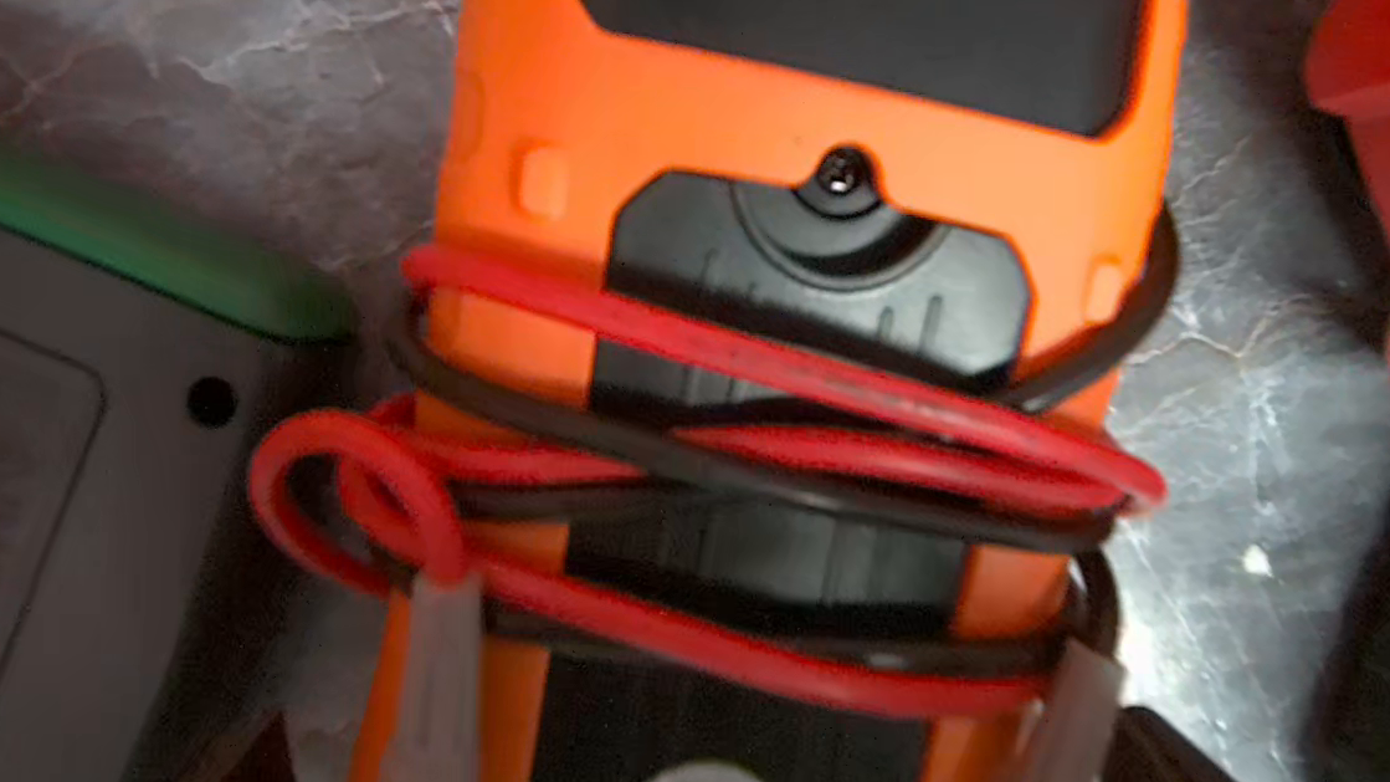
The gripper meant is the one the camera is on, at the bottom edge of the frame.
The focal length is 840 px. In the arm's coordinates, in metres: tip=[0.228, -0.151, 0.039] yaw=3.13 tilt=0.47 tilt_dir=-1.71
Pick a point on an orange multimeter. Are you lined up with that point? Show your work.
Orange multimeter: at (795, 119)
Going straight down, the gripper lands at: (688, 754)
Error right in the picture ~ 0.009 m
Error up in the picture ~ 0.064 m
Picture right, in the arm's axes = (cos(yaw), sin(yaw)) = (cos(3.13), sin(3.13)) = (-1.000, 0.012)
Picture up, in the arm's axes = (-sin(yaw), cos(yaw)) = (-0.012, -1.000)
Move = error right * picture right + error up * picture up = 0.009 * (-1.000, 0.012) + 0.064 * (-0.012, -1.000) = (-0.010, -0.064) m
Target = tip + move = (0.228, -0.151) + (-0.010, -0.064) = (0.218, -0.215) m
Distance to move = sqrt((-0.010)**2 + (-0.064)**2) = 0.065 m
Lined up (within 0.02 m)? 0.065 >= 0.02, so no
